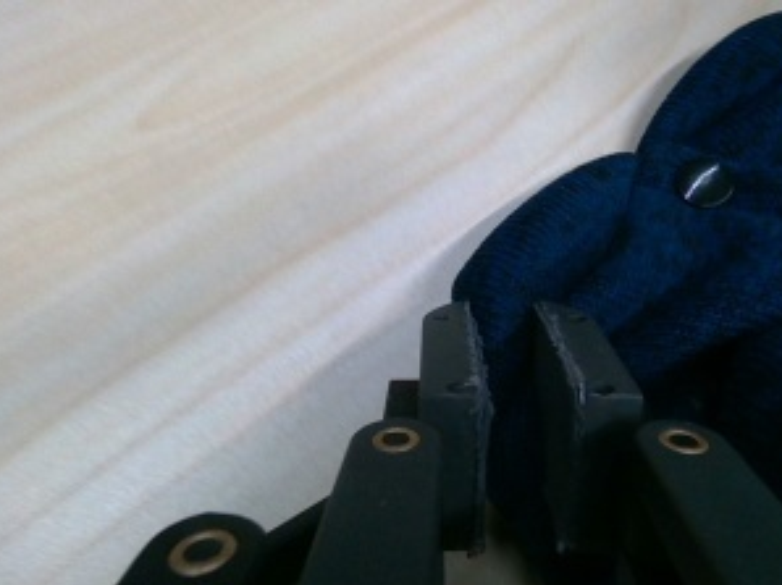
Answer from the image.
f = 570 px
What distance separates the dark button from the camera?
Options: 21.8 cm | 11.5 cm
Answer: 11.5 cm
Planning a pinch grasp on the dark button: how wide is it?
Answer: 1.1 cm
